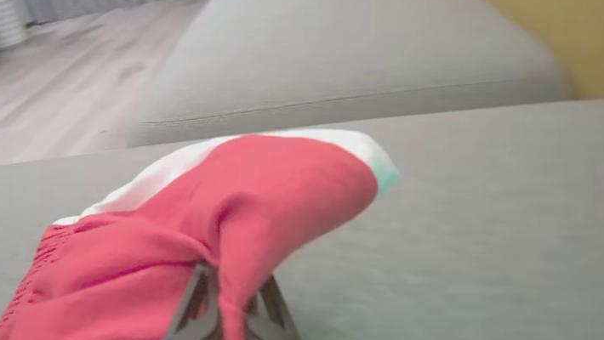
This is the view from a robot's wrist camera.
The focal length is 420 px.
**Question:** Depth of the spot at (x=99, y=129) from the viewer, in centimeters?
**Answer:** 137.0

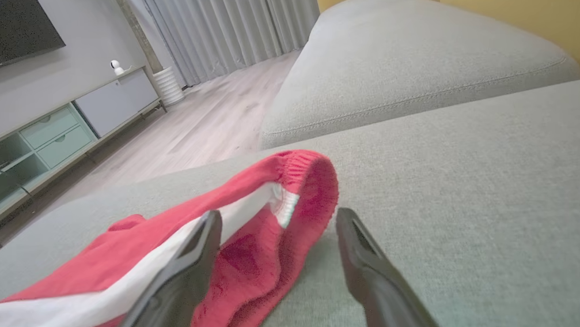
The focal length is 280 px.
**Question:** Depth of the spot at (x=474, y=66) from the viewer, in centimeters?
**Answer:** 47.6

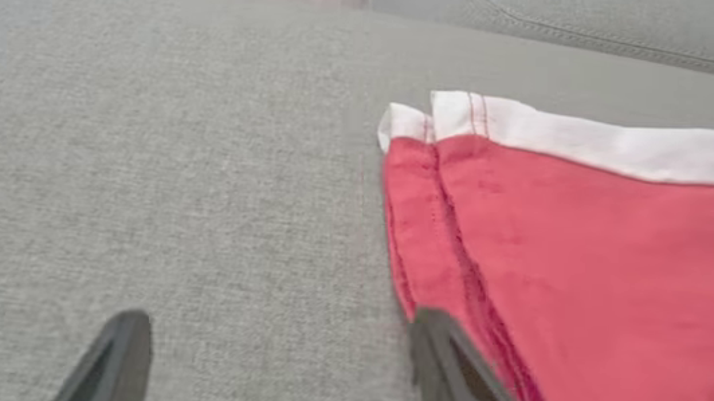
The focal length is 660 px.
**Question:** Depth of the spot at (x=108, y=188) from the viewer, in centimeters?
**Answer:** 18.6

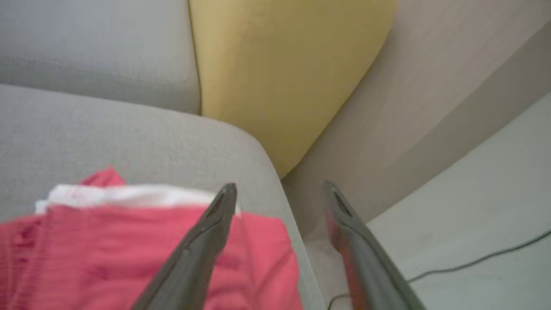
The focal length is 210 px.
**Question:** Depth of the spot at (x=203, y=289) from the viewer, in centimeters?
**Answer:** 6.8

